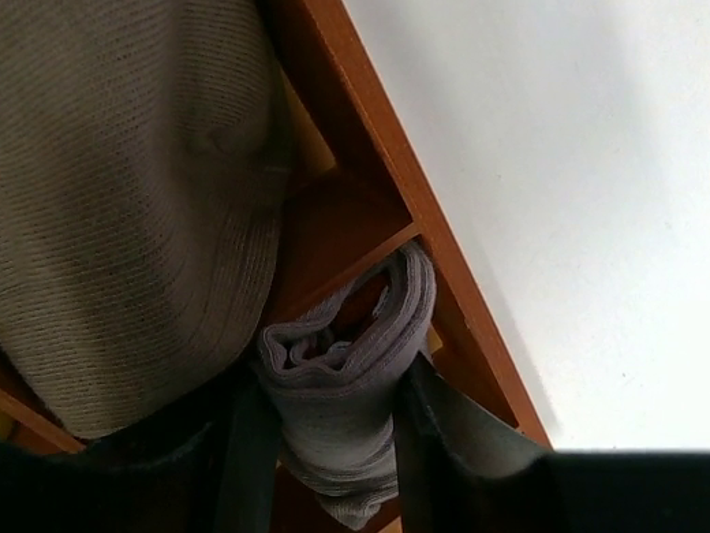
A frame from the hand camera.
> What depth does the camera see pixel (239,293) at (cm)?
10.6 centimetres.
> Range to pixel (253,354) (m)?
0.111 metres.
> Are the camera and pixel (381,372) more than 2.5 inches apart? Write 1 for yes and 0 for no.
1
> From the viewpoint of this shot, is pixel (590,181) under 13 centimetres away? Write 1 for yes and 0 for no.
0
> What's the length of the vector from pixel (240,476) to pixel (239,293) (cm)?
3.5 centimetres.
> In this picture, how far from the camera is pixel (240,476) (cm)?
9.0 centimetres.
